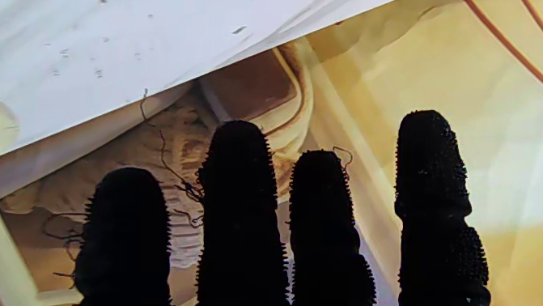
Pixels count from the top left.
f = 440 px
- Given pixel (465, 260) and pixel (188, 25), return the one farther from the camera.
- I think pixel (188, 25).
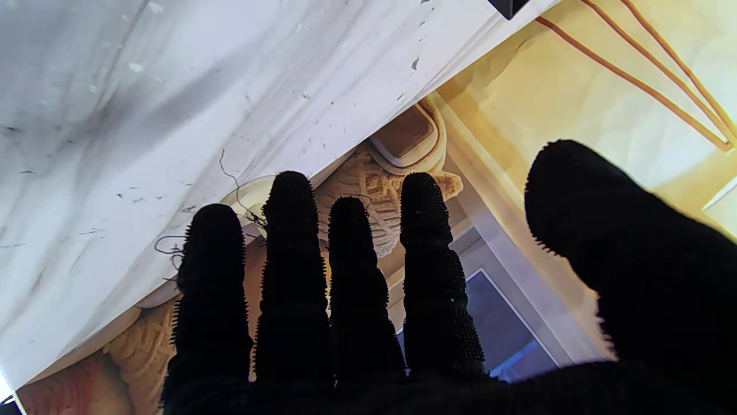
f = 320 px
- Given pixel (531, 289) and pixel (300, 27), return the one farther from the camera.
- I think pixel (531, 289).
